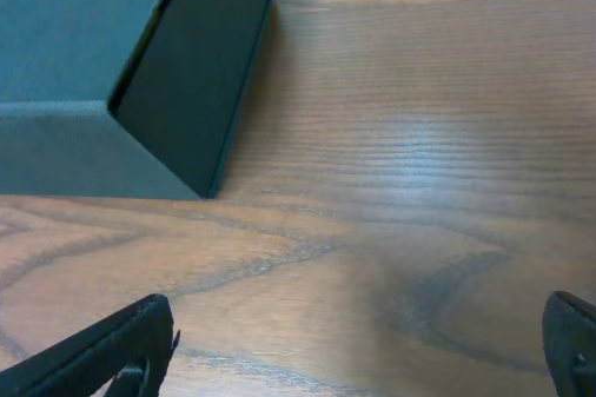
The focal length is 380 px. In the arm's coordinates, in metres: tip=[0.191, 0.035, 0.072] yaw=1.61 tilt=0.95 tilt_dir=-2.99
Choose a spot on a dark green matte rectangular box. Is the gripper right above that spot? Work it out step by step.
Dark green matte rectangular box: at (118, 51)
Going straight down, the gripper lands at: (382, 356)
Offset right in the image ~ -0.097 m
Offset up in the image ~ 0.106 m
Image right, in the arm's axes = (cos(yaw), sin(yaw)) = (cos(1.61), sin(1.61)) = (-0.039, 0.999)
Image up, in the arm's axes = (-sin(yaw), cos(yaw)) = (-0.999, -0.039)
Move = offset right * image right + offset up * image up = -0.097 * (-0.039, 0.999) + 0.106 * (-0.999, -0.039) = (-0.102, -0.101) m
Goal = tip + move = (0.191, 0.035) + (-0.102, -0.101) = (0.089, -0.066) m
Length of the move = sqrt((-0.102)**2 + (-0.101)**2) = 0.144 m
Lined up (within 0.02 m)? 0.144 >= 0.02, so no
